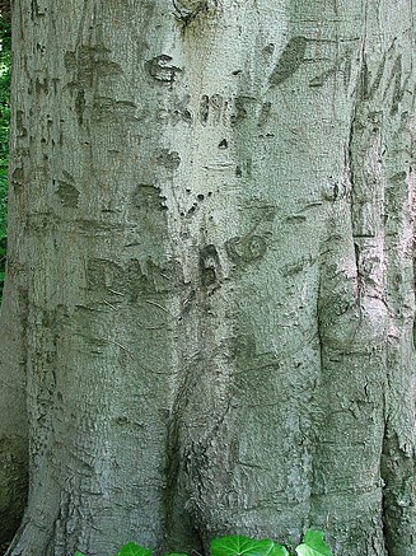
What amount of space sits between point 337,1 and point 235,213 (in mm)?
662

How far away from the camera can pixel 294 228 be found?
7.19 feet

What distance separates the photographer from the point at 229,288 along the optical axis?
86.9 inches

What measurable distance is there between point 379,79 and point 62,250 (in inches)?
42.3

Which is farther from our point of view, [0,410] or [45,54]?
[0,410]

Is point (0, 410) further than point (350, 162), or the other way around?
point (0, 410)

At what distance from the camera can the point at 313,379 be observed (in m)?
2.27

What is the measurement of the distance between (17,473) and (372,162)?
5.51 feet

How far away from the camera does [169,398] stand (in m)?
2.25

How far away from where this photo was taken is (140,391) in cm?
224

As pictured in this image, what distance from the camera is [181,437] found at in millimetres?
2267

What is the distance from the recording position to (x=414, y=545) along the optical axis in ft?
7.91

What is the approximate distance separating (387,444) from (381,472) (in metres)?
0.09

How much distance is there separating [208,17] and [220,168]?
41 centimetres

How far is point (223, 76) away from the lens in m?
2.10

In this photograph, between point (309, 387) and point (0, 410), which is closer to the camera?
point (309, 387)

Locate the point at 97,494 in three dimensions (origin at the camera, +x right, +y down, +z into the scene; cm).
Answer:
(-33, 65, 233)

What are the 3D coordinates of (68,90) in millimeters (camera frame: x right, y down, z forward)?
(-395, -528, 2146)

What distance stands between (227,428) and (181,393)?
0.55 feet

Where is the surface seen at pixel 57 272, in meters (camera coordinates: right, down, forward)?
(-0.45, -0.02, 2.29)

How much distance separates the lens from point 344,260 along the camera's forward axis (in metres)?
2.26
